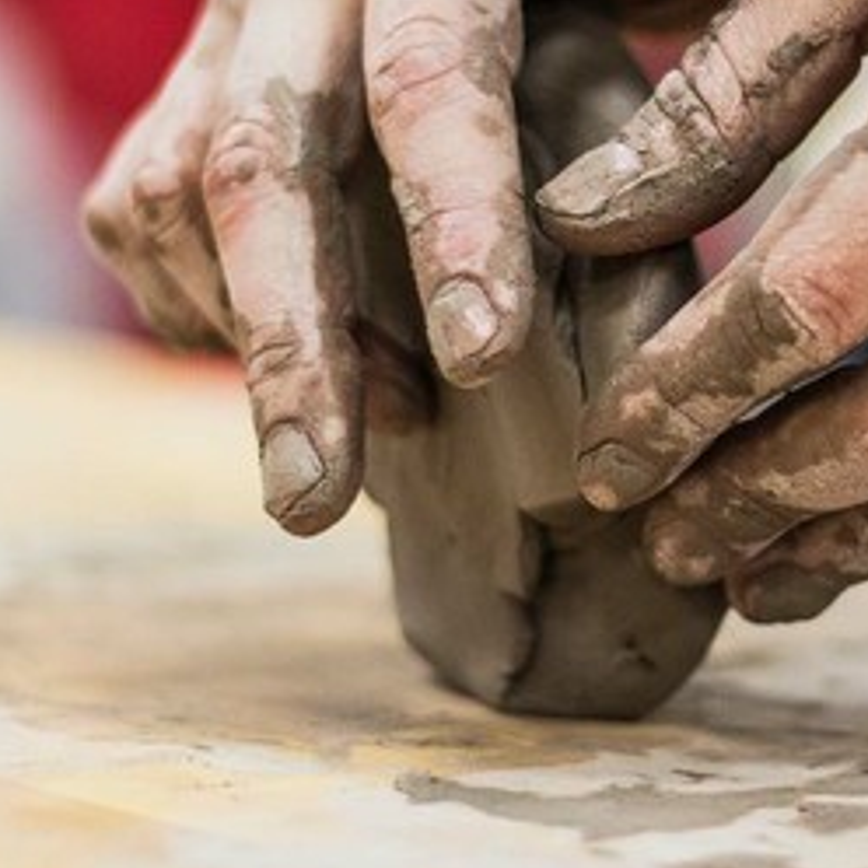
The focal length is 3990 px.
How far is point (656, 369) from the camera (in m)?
0.638
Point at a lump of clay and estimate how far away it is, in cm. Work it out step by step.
Location: (519, 428)
Edges: (533, 15), (533, 708)
Size in pixels = 708 - 15 = 693 px
Physical size: about 12.0 cm
Distance from the camera = focal length * physical size / size in pixels = 3990 * 12.0 / 693 = 69.1 cm
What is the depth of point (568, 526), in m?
0.686
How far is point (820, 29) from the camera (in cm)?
64.3
